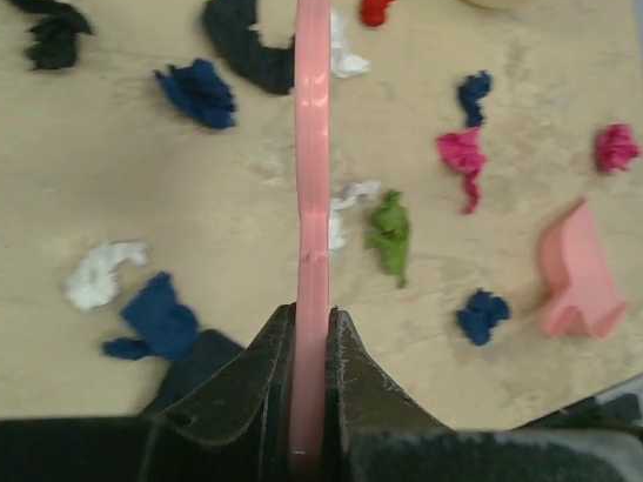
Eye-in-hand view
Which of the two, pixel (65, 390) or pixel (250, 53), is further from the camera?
pixel (250, 53)
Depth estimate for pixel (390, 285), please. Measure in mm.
approx. 437 mm
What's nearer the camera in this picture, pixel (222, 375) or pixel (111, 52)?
pixel (222, 375)
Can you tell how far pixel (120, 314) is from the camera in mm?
approx. 315 mm
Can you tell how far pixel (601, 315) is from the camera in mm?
approx. 569 mm
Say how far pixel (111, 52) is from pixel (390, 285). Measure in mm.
approx. 277 mm
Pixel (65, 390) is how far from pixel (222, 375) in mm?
approx. 262 mm
